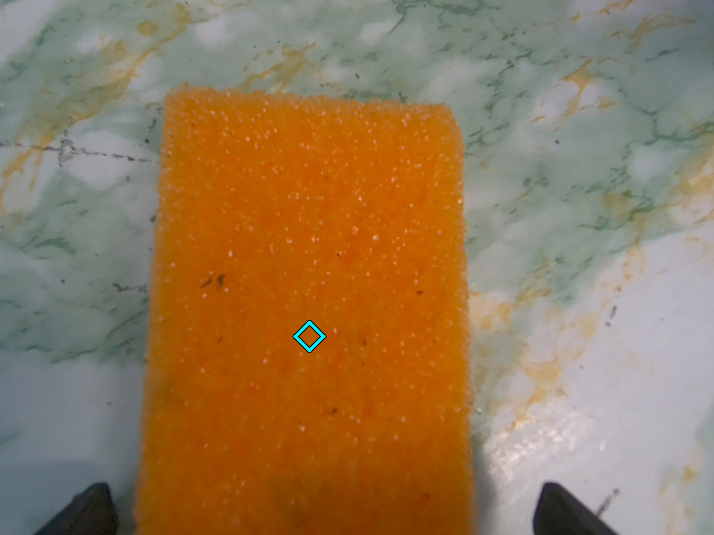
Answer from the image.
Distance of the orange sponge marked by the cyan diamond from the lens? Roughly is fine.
9 cm
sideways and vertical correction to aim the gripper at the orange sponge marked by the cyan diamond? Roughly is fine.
0 cm to the left and 3 cm up
